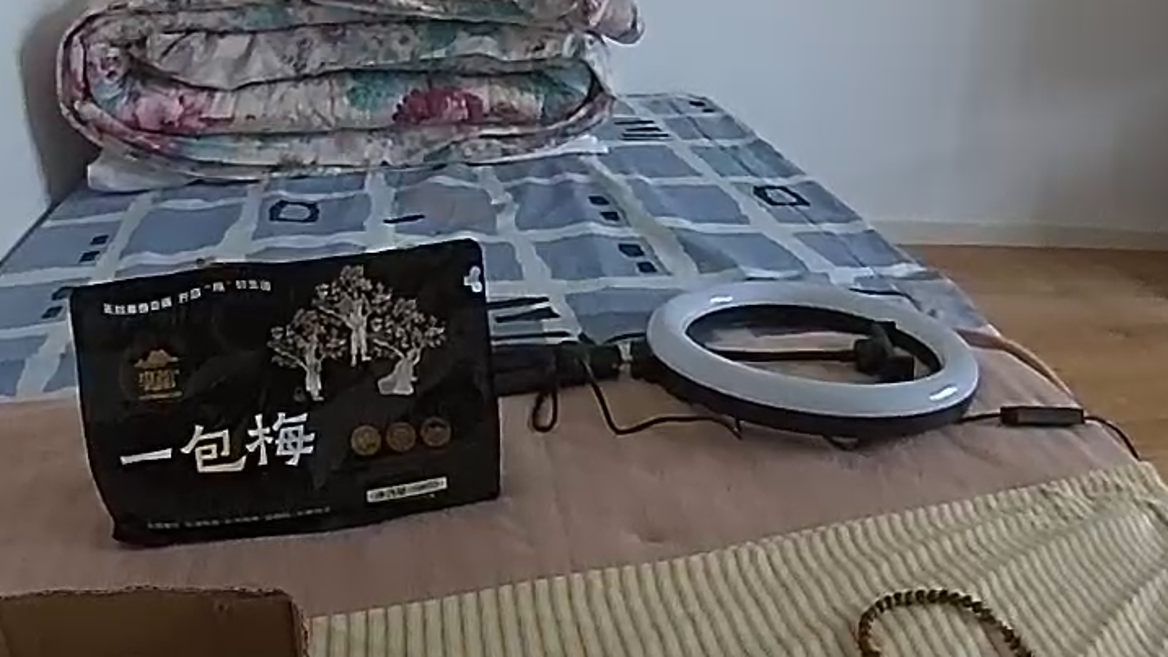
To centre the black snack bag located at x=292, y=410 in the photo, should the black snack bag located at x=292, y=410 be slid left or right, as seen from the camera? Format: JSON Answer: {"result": "right"}
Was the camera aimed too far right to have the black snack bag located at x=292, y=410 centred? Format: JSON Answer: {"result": "yes"}
